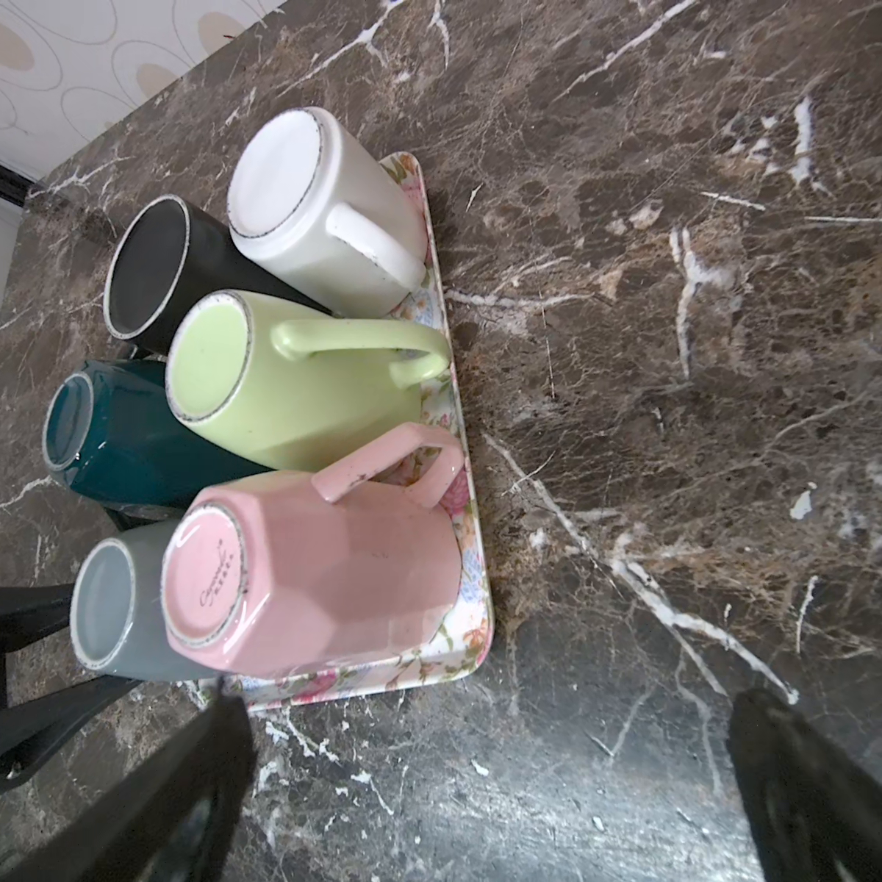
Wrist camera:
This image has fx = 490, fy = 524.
- What's the lateral misalignment of the green mug at 292,384 relative to the jaws? I need it in metres. Positive means left.
= 0.088
- Relative to the gripper, is the pink mug at 312,567 on the left? True or false?
= True.
- Before grasping the floral tray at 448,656, does the gripper need to go left? True or false?
= True.
- if the hand moves 0.055 metres straight ahead, does it still fall short of the floral tray
True or false?
= True.
- In the robot's wrist image, does the tool tip move up or down to aim at the green mug at 292,384?
= up
